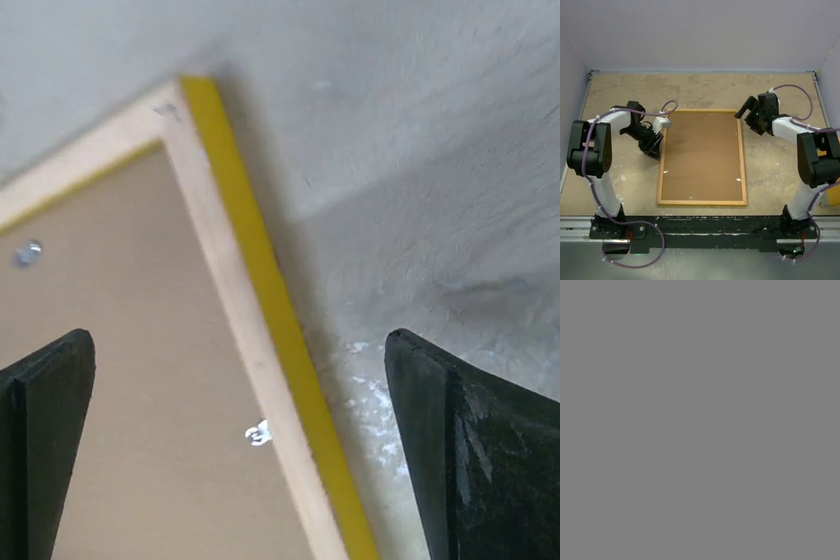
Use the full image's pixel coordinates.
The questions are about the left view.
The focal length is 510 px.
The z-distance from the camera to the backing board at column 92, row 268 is 232 millimeters.
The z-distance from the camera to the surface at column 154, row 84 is 191 millimeters.
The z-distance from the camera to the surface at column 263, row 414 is 207 millimeters.
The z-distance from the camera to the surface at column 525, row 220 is 145 millimeters.
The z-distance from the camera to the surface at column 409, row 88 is 150 millimeters.
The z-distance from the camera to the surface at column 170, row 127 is 172 millimeters.
